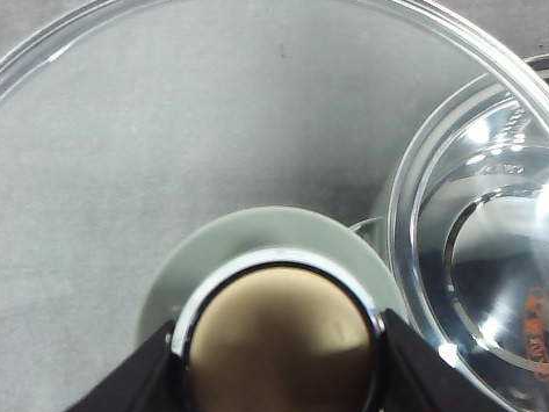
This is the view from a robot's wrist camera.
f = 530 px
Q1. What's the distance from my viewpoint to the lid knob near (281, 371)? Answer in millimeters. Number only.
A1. 104

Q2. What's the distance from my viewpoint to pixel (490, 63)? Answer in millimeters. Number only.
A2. 172

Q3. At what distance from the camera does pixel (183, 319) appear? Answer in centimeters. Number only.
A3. 10.6

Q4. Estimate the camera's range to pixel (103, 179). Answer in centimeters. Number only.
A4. 47.9

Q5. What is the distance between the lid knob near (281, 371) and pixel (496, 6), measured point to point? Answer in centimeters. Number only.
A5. 50.2

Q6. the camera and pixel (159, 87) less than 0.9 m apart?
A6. yes

